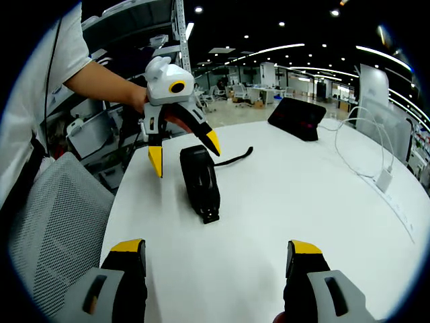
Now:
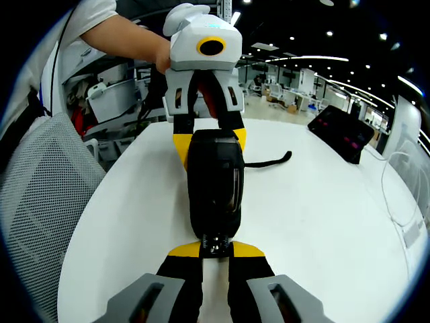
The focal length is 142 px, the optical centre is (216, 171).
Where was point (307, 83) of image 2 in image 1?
[268, 75]
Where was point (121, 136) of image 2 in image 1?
[103, 167]
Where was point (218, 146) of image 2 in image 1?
[196, 155]
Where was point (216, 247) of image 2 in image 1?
[210, 214]
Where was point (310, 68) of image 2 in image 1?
[269, 61]
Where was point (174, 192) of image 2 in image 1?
[173, 194]
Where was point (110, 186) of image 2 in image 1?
[123, 203]
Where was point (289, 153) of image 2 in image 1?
[251, 148]
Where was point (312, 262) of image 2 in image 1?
[279, 214]
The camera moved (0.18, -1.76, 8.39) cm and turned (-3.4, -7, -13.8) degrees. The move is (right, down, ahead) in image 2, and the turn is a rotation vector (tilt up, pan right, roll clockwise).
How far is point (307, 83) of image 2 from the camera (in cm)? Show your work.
Same point in image 1: (268, 75)
Lens distortion: too large to triangulate
Depth by eye ≈ 375.0 cm
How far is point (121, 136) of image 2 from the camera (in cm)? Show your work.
Same point in image 1: (103, 167)
Lens distortion: too large to triangulate
Depth by eye ≈ 120.2 cm
